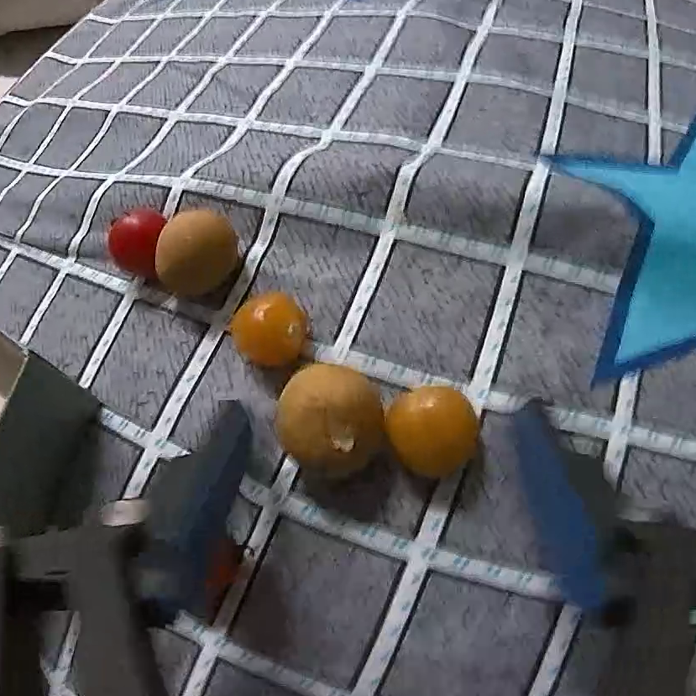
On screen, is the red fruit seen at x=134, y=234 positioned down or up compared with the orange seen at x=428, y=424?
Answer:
up
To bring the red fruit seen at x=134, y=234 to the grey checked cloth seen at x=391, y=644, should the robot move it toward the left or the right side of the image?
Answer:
right
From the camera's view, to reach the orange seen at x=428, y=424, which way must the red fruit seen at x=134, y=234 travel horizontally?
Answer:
right
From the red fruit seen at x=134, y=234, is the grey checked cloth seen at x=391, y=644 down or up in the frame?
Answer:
down
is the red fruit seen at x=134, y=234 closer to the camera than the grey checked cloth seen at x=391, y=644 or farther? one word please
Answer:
farther
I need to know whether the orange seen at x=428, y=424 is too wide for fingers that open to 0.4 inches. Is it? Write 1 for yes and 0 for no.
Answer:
1
